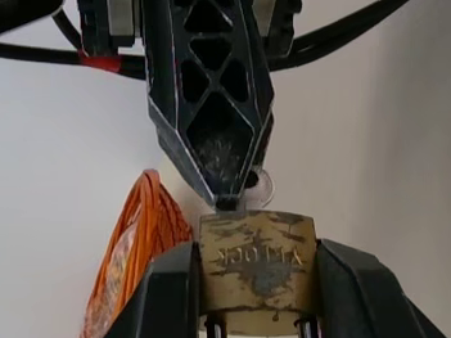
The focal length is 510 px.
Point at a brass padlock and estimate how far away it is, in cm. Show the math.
Position in the image: (256, 253)
Opposite edges: (258, 211), (258, 336)
Size in the image = 336 − 211 = 125 px
Actual size ≈ 2.5 cm
Depth = focal length × actual size ÷ size in the image = 510 × 2.5 ÷ 125 = 10.2 cm
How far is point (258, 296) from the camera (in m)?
0.092
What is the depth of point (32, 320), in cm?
64.5
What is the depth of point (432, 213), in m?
0.234
